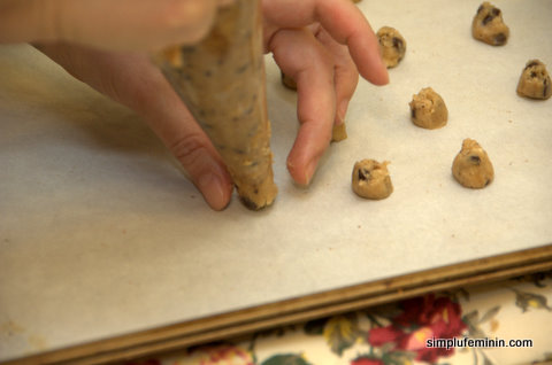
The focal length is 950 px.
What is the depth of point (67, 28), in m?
0.36
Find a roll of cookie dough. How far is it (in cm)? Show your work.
Position in the image: (473, 165)
Opposite edges: (465, 139), (478, 187)
Span in pixels = sqrt((478 - 465)^2 + (187 - 139)^2) = 50 px
Real span ≈ 2.5 cm
Distance from the camera = focal length * real span / span in pixels = 950 * 2.5 / 50 = 47.5 cm
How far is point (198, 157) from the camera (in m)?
0.47
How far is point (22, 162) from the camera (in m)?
0.50
